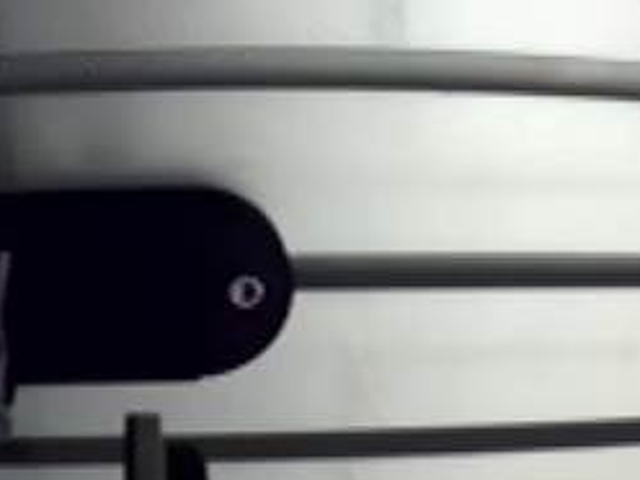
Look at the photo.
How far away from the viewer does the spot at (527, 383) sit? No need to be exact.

10in, roughly.

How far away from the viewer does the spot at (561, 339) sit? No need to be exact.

10in, roughly.

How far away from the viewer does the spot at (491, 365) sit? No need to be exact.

10in, roughly.

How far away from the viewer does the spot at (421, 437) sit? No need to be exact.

11in, roughly.

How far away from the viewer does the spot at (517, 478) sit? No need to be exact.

11in, roughly.

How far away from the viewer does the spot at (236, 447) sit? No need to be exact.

10in, roughly.

